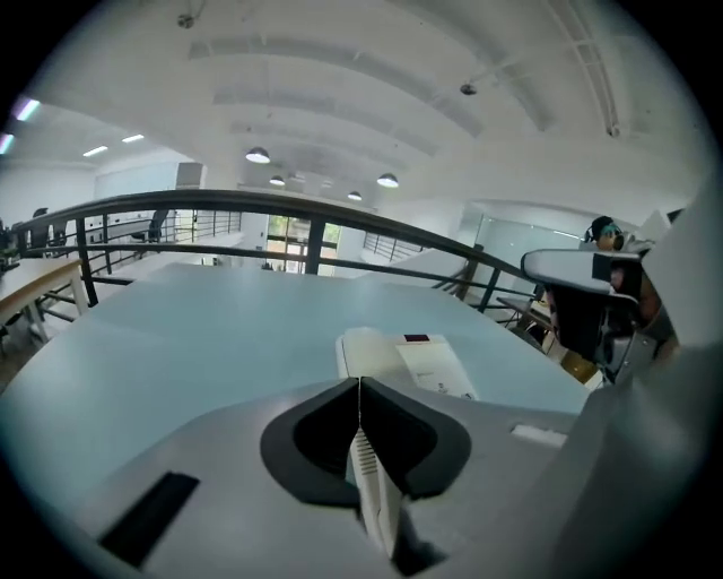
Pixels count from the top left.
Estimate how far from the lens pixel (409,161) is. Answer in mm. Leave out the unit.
4130
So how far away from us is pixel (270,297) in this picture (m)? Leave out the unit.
0.391
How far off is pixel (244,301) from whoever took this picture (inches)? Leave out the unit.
13.7
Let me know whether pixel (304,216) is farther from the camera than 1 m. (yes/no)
No
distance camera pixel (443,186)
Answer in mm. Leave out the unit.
3794
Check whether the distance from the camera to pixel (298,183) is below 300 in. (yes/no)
Yes
